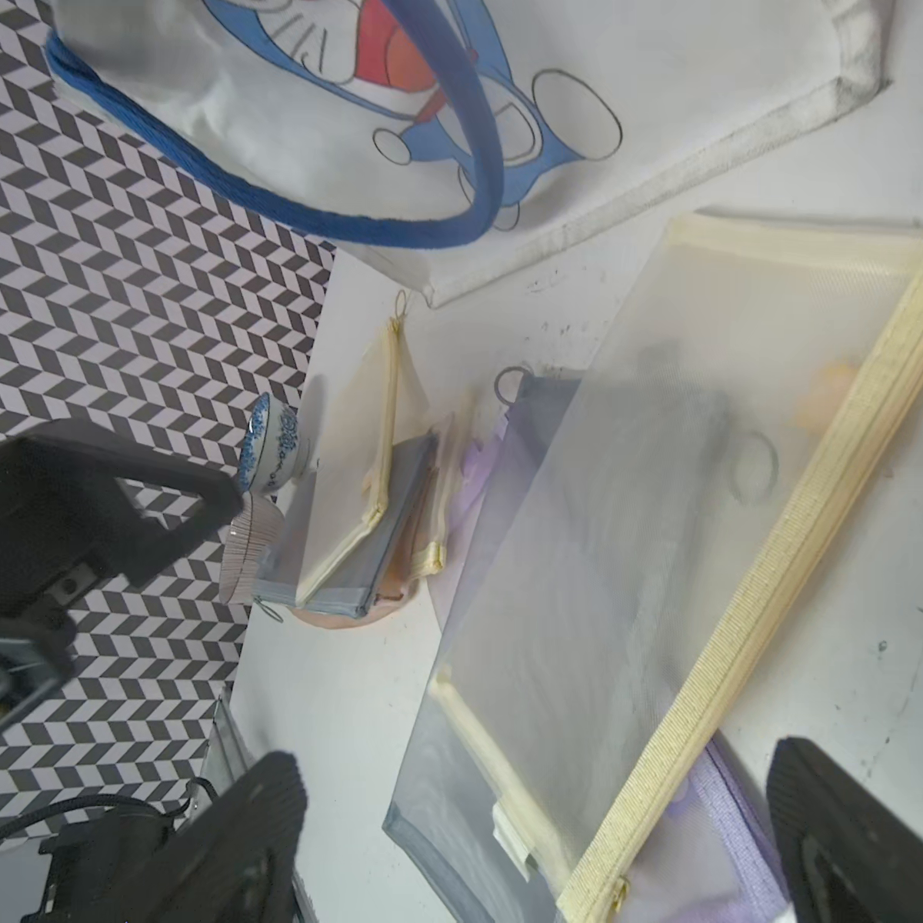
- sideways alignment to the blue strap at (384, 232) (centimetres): 6.4 to the left
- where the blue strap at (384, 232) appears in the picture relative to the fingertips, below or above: above
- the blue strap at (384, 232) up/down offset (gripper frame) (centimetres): 7.5 up
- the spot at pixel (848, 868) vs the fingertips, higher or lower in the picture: lower
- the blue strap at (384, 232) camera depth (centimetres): 26.8
